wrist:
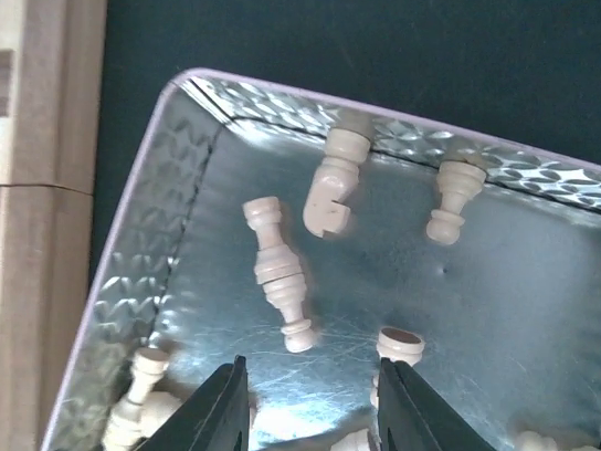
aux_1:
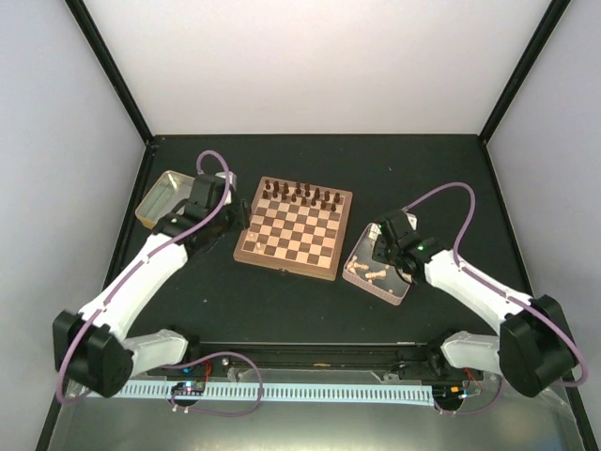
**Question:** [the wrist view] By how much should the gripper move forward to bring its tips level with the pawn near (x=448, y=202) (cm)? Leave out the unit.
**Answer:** 7

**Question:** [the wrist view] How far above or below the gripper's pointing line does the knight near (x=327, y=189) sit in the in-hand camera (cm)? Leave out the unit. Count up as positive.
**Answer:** +2

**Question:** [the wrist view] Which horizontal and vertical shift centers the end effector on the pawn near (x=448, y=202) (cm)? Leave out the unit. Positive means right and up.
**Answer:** +5, +2

